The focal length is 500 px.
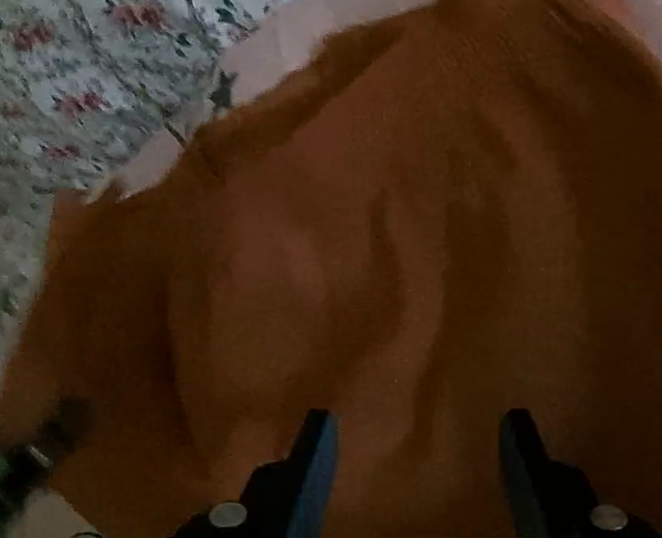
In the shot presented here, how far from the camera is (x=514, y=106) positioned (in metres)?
0.172

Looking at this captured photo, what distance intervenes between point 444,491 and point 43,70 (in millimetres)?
492

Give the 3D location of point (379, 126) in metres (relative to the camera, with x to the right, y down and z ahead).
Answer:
(0.021, -0.067, 0.228)

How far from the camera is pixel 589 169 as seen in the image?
0.144 metres

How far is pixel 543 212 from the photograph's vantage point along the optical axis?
15.7 cm

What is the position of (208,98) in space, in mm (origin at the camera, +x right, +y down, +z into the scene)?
(-107, -144, 401)

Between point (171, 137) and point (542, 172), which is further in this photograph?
point (171, 137)

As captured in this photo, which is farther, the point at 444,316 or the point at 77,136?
the point at 77,136

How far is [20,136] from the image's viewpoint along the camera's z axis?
50.9 cm

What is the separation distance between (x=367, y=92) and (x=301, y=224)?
74 mm

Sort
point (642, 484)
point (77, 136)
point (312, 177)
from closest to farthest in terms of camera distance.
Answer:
1. point (642, 484)
2. point (312, 177)
3. point (77, 136)

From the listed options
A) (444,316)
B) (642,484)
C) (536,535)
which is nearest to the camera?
(536,535)

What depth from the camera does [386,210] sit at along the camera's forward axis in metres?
0.218

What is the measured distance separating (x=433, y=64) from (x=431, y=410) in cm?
14.7

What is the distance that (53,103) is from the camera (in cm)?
45.7

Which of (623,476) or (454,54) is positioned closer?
(623,476)

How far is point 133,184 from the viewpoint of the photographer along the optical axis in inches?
20.09

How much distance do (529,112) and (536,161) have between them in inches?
0.80

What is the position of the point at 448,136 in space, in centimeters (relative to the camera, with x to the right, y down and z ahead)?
(4.7, -5.5, 19.7)

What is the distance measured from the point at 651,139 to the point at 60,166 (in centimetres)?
64.5

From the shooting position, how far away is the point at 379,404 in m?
0.196

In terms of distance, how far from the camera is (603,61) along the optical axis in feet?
0.450

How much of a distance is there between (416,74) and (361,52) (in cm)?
5.9
